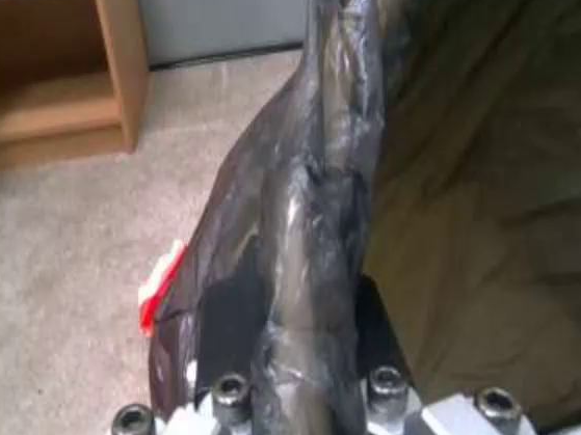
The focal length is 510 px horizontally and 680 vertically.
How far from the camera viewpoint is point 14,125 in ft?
3.37

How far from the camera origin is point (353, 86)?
0.13 meters

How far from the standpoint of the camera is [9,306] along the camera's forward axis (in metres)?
0.77

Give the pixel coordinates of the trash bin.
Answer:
[550, 184]

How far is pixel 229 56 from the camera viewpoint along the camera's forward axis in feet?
4.32

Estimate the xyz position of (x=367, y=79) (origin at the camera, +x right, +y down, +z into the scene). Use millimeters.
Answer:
(18, -25, 129)

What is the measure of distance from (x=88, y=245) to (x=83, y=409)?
275 mm

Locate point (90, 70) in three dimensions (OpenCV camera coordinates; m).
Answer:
(-0.475, -0.264, 1.181)

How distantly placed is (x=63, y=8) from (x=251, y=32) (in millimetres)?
455

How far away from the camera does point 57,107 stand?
1067 millimetres

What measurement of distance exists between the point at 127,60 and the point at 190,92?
0.19 meters

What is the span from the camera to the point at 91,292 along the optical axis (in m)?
0.78

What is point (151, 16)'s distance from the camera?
124.2 cm

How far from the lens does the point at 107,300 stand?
77.1 cm

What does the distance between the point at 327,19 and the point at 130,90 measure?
3.280 feet
